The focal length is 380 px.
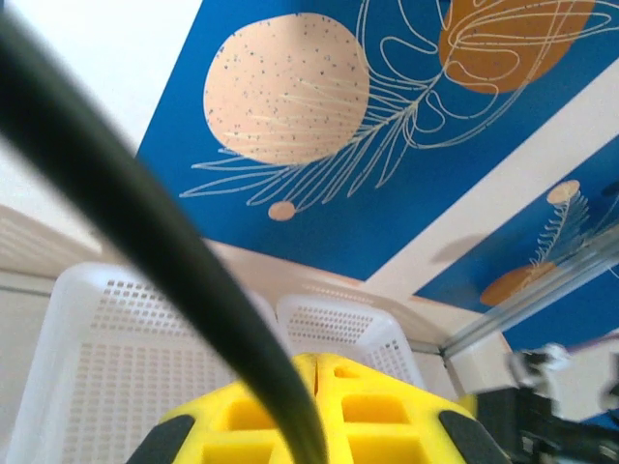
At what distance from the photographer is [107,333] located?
0.474 m

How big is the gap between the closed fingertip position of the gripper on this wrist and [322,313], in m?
0.556

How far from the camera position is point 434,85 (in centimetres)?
41.0

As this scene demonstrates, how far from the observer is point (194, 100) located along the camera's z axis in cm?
36.9

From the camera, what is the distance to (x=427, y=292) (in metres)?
0.742

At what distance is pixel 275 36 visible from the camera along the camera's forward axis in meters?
0.341

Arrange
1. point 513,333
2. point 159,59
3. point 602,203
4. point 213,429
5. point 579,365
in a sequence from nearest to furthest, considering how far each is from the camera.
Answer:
point 213,429, point 159,59, point 602,203, point 579,365, point 513,333

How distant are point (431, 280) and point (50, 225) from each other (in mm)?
608

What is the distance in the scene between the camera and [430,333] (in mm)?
897

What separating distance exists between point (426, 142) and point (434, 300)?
0.410 meters

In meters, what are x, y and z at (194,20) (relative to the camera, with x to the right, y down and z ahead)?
(-0.097, -0.178, 0.319)

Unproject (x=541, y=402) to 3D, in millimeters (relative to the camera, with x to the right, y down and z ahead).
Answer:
(222, 165, 362)

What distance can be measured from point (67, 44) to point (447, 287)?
692mm

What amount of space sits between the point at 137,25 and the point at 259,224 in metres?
0.271

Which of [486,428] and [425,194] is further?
[425,194]

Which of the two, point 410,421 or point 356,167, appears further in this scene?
point 356,167

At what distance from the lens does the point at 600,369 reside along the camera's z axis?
70.0cm

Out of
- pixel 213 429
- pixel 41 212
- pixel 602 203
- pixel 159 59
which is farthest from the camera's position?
pixel 602 203

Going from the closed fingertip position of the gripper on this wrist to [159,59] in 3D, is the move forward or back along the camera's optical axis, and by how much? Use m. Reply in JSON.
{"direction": "forward", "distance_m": 0.242}

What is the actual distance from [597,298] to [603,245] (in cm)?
10.5

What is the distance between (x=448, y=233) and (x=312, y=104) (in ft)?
1.099

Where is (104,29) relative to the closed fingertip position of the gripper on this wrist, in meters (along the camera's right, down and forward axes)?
(-0.171, -0.202, 0.217)

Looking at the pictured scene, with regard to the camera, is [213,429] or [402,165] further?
[402,165]

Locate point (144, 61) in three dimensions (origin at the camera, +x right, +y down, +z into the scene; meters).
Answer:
(-0.147, -0.151, 0.335)

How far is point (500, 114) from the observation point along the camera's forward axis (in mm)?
456

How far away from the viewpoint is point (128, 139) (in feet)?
1.268

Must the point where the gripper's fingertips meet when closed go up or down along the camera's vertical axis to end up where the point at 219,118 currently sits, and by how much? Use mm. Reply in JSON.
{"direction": "up", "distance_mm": 151}
